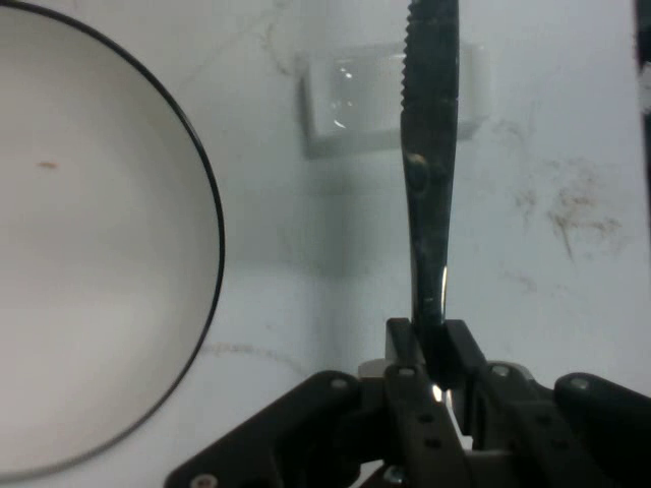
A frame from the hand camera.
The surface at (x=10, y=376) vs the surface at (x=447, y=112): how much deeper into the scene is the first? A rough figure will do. about 9 centimeters
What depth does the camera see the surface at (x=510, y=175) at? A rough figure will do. about 25 centimeters
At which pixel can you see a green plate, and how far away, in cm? not in view
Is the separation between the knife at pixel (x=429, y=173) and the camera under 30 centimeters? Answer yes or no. yes
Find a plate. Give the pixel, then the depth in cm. (x=93, y=245), 24 centimeters
